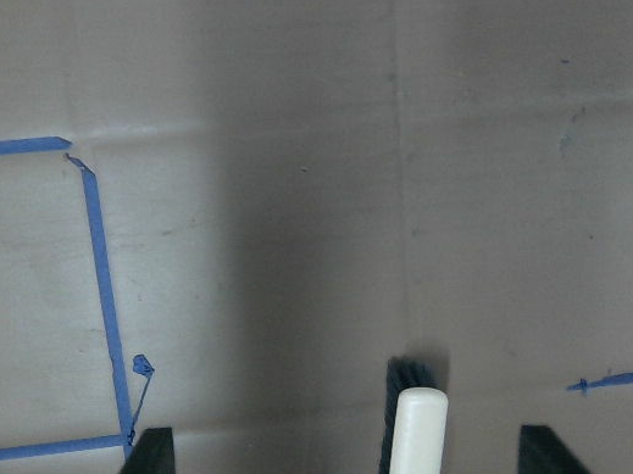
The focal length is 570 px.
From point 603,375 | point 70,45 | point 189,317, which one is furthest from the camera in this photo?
point 603,375

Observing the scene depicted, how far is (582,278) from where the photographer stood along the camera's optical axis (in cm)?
48.1

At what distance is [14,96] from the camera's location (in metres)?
0.404

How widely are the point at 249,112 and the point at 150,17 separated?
9.7 centimetres

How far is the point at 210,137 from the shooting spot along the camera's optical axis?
1.396ft

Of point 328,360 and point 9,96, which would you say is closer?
point 9,96

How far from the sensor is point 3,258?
1.389 ft

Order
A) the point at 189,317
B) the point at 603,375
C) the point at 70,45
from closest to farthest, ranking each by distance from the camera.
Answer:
1. the point at 70,45
2. the point at 189,317
3. the point at 603,375

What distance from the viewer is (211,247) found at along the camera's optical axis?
0.440 m

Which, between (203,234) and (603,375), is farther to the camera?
(603,375)

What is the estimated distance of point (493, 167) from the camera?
0.455 meters

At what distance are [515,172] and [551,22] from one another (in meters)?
0.118

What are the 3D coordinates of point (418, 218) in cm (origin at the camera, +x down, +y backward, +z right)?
(-1.5, -45.6, 8.2)

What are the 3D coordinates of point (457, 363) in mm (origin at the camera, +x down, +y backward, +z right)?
(107, -482, 120)

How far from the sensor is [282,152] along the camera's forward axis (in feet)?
1.423

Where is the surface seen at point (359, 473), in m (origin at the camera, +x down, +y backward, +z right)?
(0.204, -0.489, 0.037)

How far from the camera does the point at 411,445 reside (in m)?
0.427

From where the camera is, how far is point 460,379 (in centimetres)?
48.5

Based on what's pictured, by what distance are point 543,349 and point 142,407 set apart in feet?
1.115

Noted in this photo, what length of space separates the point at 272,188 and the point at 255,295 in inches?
3.42

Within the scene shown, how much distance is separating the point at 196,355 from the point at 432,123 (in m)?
0.262

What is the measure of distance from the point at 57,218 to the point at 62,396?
0.143 meters

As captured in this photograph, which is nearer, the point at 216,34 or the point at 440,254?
the point at 216,34
